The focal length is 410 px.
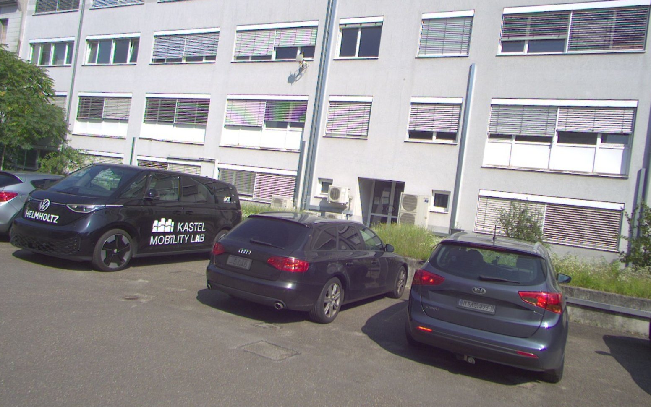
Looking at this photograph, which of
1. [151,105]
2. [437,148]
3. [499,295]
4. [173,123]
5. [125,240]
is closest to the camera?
[499,295]

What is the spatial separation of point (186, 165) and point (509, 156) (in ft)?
47.1

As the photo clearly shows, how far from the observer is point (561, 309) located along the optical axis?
4.02 meters

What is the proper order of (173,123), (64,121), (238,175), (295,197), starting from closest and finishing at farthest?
(295,197) → (238,175) → (173,123) → (64,121)

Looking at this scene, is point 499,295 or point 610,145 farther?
point 610,145

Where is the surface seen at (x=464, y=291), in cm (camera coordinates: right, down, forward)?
(145, 88, 422)

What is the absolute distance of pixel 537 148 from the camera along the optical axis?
532 inches

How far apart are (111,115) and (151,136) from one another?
309cm

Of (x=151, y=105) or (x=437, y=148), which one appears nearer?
(x=437, y=148)

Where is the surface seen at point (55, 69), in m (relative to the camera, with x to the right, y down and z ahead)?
(-15.64, -7.45, 25.13)

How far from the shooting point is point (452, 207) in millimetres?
14443

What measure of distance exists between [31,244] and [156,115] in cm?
1660

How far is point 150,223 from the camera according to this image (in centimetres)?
808

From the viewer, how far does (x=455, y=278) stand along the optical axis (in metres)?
4.25

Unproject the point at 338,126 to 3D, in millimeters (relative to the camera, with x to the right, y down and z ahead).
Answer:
(521, -2984, 16754)

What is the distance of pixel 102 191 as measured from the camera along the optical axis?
7.54 m

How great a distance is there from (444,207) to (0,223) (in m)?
12.4

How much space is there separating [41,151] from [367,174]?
20.9m

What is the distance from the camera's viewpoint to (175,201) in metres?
8.63

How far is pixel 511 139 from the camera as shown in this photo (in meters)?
13.9

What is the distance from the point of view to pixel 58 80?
24.9 m

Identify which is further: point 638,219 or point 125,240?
point 638,219

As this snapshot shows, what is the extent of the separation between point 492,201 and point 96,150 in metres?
20.3
